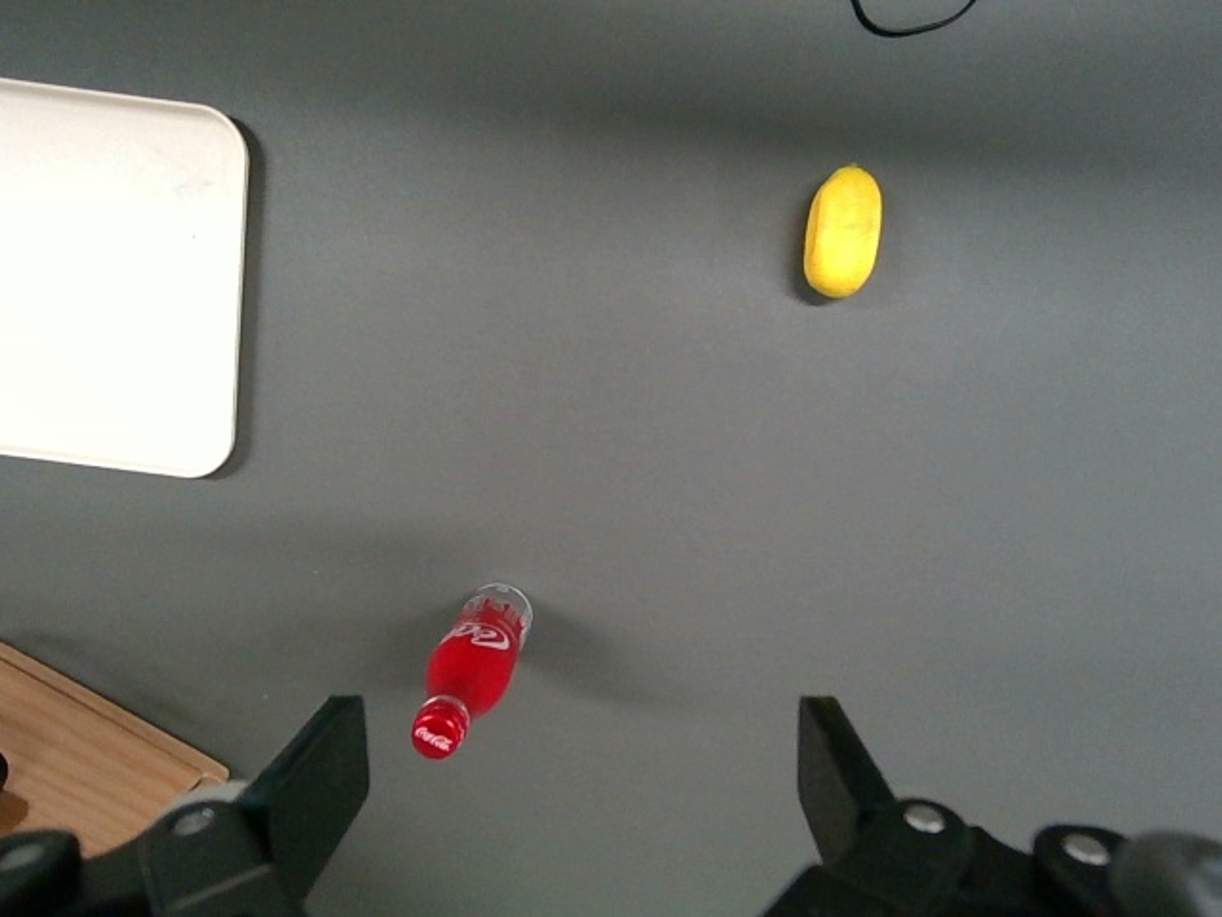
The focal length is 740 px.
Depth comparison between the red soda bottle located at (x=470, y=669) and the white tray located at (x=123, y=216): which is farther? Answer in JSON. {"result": "white tray"}
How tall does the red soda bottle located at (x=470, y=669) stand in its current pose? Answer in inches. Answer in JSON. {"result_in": 7.4}
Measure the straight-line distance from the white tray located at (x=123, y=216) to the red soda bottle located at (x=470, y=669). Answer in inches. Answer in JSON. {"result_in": 16.8}
